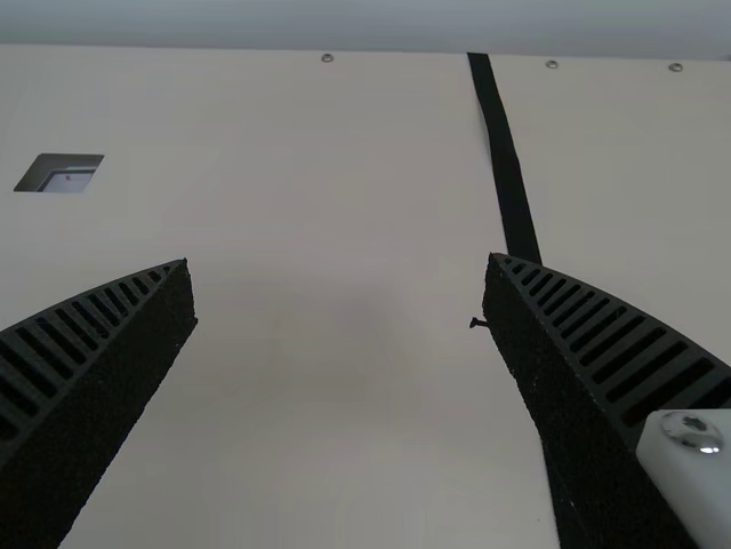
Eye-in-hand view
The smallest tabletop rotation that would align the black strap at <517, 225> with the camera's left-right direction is 88°.
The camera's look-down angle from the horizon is 54°.
